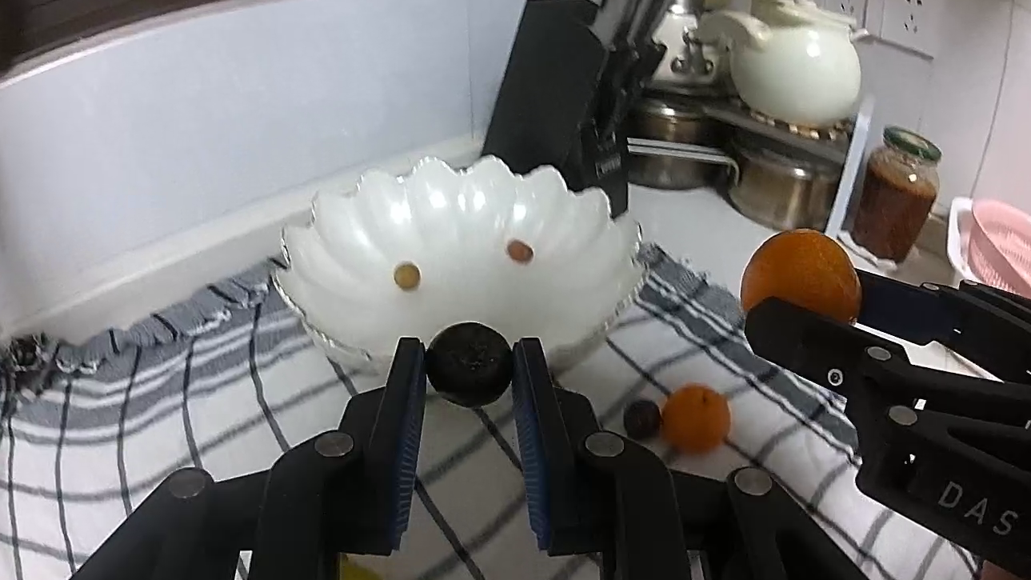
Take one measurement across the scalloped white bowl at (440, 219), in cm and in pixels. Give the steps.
True size ≈ 27.3 cm
Edge pixels: (285, 264), (644, 264)
Apparent size = 644 - 285 = 359 px
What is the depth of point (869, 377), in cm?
8.3
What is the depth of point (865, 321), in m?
0.131
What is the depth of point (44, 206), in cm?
30.4
